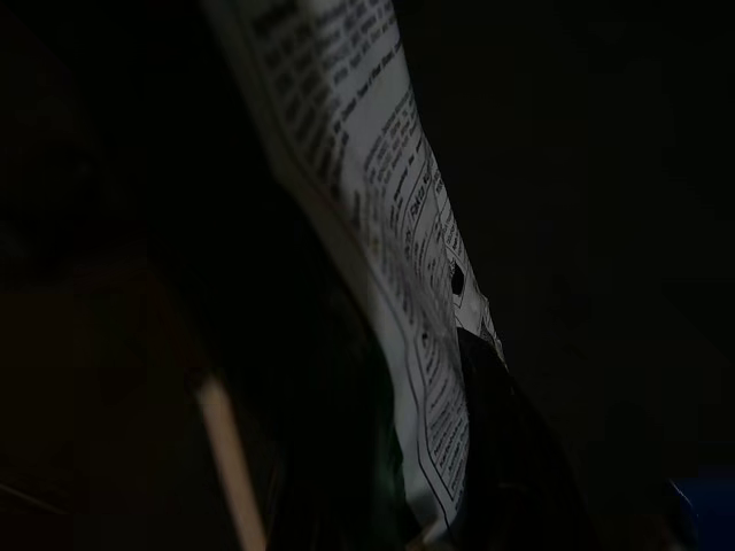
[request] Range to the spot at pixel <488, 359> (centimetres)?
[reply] In this image, the depth of the spot at pixel <488, 359> is roughly 8.0 centimetres.
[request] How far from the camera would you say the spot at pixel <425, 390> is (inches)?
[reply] From the lens, the spot at pixel <425, 390> is about 2.5 inches away.
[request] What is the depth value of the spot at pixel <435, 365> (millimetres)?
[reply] In camera coordinates, the spot at pixel <435, 365> has a depth of 65 millimetres.
